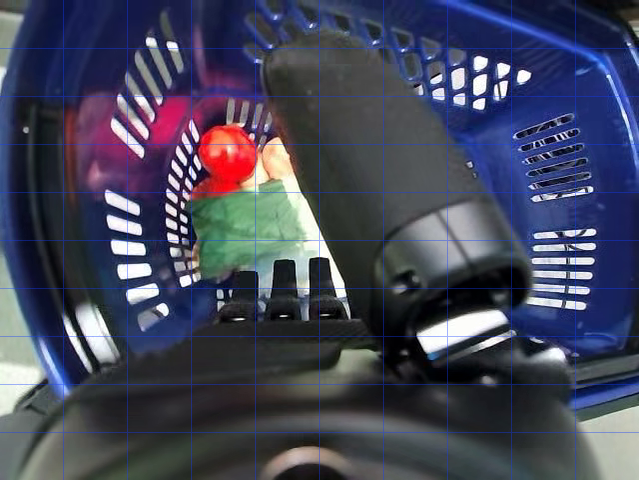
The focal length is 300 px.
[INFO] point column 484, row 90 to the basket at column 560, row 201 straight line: 13.6 centimeters
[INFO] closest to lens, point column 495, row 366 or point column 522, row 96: point column 495, row 366
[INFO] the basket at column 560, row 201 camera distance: 30.8 centimeters
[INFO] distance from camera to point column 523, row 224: 33.9 centimeters
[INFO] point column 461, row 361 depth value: 5.3 centimeters
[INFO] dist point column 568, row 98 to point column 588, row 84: 1.8 centimeters
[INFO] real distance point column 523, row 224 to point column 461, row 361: 35.2 centimeters
